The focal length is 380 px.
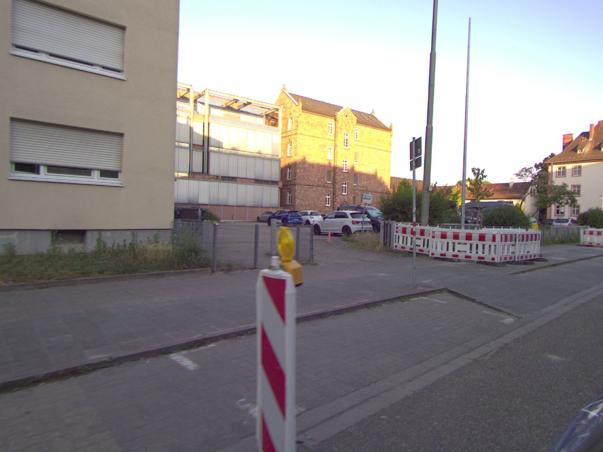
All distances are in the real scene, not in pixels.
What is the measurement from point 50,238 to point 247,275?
5.05 meters

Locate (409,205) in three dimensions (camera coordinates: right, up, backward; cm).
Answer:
(500, 93, -1781)

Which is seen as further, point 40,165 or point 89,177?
point 89,177

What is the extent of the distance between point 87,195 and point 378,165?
64.9 meters

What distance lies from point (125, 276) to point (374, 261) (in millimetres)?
7350

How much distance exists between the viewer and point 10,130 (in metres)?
8.57

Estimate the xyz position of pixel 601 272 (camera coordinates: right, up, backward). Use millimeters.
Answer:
(8885, -1338, -11627)

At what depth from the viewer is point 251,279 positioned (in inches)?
318

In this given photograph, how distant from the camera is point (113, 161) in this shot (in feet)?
32.9

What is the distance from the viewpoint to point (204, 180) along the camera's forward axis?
4963 centimetres

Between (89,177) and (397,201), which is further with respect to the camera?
(397,201)

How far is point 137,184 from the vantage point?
33.9 feet

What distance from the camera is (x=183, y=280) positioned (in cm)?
758

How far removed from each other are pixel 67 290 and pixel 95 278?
2.39 ft

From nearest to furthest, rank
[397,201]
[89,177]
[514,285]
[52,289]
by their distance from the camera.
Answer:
[52,289], [514,285], [89,177], [397,201]

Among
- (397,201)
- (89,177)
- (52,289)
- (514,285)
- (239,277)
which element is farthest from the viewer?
(397,201)

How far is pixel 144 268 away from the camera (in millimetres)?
7838

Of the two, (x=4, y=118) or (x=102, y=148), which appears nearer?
(x=4, y=118)

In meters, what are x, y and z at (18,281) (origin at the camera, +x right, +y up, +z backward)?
(-4.82, -0.91, -6.34)

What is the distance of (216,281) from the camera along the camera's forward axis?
767 cm

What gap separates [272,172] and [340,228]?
36.3m

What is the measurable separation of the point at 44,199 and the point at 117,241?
1968 mm

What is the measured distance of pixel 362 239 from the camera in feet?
56.4
